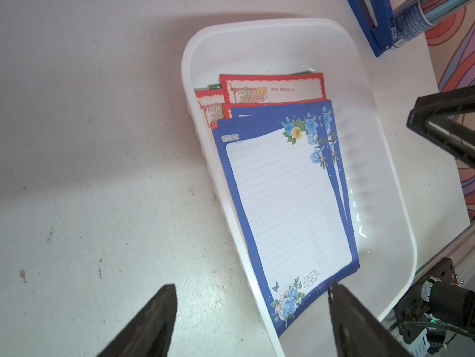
Horizontal and vertical move so the jaws point at the white storage box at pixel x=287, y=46? About 1.9 inches right and 3.9 inches up.
If I wanted my jaws lined up with the stationery paper at pixel x=274, y=151, how far would I slide sideways? 1.3 inches right, more or less.
Distance the end effector must still advance to come level with the stationery paper at pixel x=274, y=151? Something like 8.6 inches.
Compute the distance along the gripper's forward axis from the finger tips to the white storage box. I'd say 10.2 inches.
